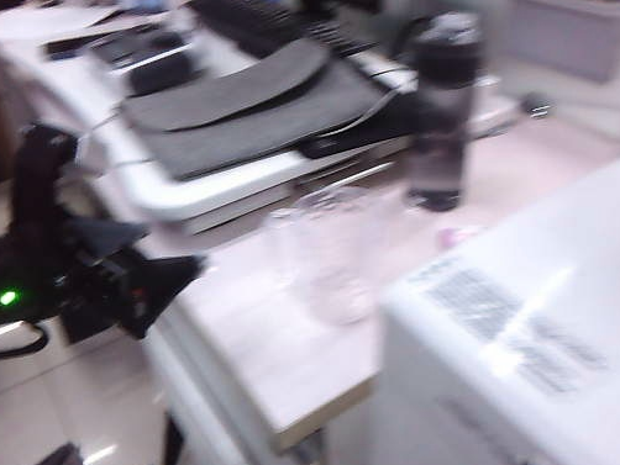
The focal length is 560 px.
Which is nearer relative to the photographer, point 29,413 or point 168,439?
point 168,439

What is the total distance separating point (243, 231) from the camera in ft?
2.112

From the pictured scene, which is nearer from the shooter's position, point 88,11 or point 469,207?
point 469,207

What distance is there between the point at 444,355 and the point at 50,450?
4.487ft

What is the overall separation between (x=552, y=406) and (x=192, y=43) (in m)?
0.806

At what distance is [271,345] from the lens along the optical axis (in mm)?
496

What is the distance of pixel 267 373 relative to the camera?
1.546 ft

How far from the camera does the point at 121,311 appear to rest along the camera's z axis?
1.297 feet

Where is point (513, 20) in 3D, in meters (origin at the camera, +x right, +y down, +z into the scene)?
(0.301, -0.315, 0.826)

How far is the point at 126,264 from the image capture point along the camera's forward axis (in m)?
0.398

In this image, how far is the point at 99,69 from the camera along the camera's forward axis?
840 mm

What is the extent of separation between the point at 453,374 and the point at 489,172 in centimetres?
56.6

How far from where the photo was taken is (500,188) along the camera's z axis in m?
0.691

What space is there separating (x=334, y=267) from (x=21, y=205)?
295mm

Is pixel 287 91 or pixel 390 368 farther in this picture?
pixel 287 91

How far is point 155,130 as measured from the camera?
0.701 metres

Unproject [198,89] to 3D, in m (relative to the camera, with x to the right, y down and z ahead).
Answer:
(-0.152, -0.196, 0.787)

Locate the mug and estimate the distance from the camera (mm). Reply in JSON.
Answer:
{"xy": [337, 253], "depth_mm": 597}
